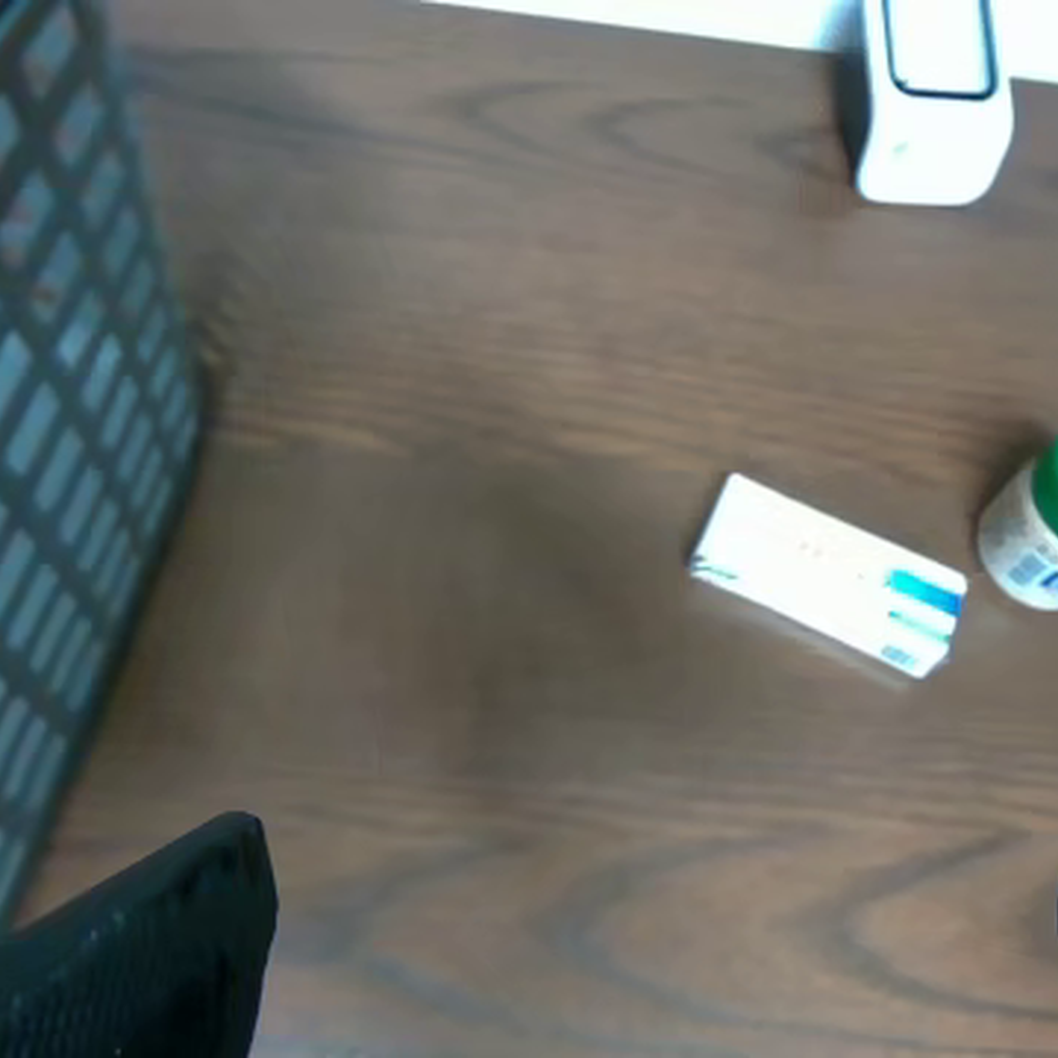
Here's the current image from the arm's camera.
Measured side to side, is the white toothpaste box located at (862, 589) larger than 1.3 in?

yep

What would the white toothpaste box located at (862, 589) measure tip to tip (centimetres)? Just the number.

12.3

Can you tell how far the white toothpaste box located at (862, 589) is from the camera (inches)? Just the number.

17.6

